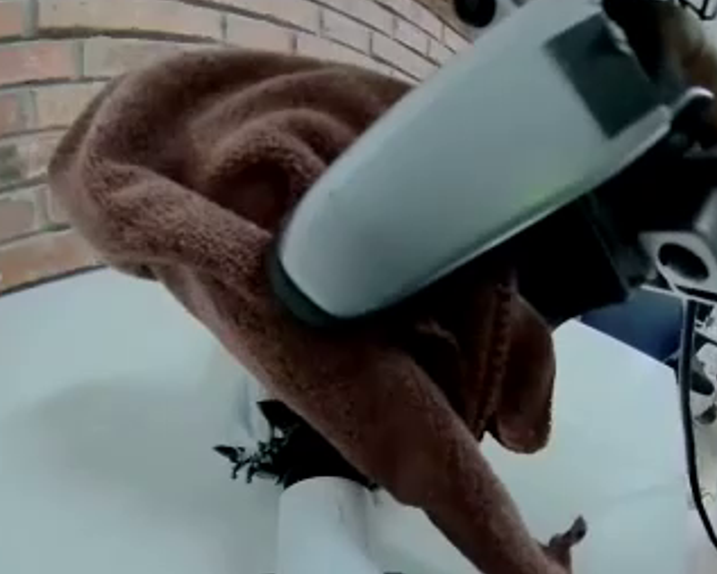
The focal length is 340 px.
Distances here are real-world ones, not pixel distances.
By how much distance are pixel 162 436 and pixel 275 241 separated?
130 millimetres

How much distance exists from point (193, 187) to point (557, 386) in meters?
0.276

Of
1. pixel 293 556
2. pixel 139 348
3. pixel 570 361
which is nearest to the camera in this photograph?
pixel 293 556

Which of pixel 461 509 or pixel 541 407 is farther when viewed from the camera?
pixel 541 407

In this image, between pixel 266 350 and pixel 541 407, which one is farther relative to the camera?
pixel 541 407

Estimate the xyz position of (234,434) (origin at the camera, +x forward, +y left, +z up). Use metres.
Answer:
(0.152, 0.062, -0.071)

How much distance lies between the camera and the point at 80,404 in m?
0.155

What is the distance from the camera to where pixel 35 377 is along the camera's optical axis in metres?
0.172

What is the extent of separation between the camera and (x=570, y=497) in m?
0.137

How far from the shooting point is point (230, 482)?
12.3cm

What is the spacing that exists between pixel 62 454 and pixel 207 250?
143mm

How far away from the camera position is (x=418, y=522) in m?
0.117

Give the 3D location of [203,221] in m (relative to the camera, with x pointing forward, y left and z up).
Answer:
(0.079, 0.036, 0.017)

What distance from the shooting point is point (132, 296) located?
32.0 centimetres

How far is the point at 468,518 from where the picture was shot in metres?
0.075

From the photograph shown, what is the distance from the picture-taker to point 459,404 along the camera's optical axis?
0.295 ft

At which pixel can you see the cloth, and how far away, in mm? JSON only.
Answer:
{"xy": [262, 207], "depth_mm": 85}

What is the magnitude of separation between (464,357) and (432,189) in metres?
0.048
